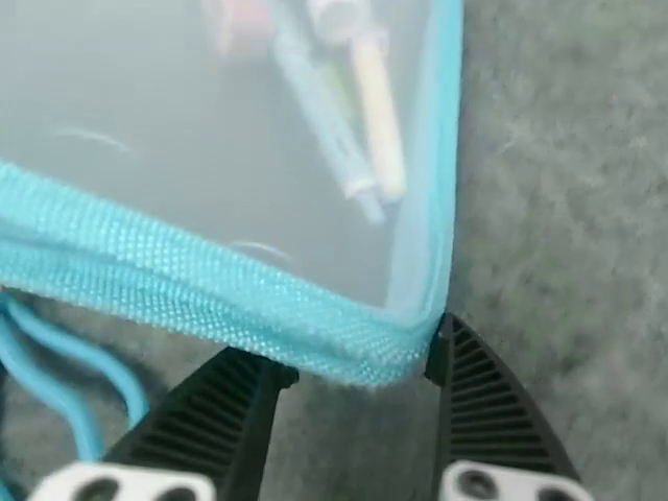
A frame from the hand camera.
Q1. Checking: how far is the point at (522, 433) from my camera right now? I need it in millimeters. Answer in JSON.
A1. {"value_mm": 83}

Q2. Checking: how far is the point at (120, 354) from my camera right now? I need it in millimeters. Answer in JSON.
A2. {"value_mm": 167}

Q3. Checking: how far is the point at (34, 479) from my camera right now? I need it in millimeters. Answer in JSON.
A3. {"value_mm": 150}

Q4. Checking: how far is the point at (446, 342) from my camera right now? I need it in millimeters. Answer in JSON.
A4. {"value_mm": 113}

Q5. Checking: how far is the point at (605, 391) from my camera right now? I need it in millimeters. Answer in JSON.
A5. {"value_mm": 185}

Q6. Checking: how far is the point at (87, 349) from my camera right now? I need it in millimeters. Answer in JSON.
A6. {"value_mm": 162}

